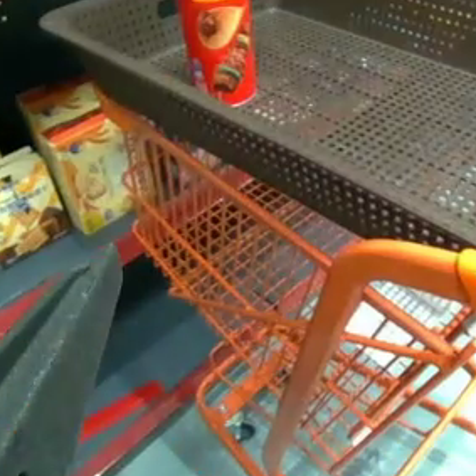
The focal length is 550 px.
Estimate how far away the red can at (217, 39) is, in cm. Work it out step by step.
Actual span ≈ 6.0 cm
Opposite edges: (188, 43), (251, 35)
Span in the image = √((251 − 188)² + (43 − 35)²) = 64 px
Depth = focal length × actual span / span in the image = 550 × 6.0 / 64 = 51.6 cm
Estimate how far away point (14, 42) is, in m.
0.80
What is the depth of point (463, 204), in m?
0.46
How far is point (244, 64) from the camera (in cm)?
53.4
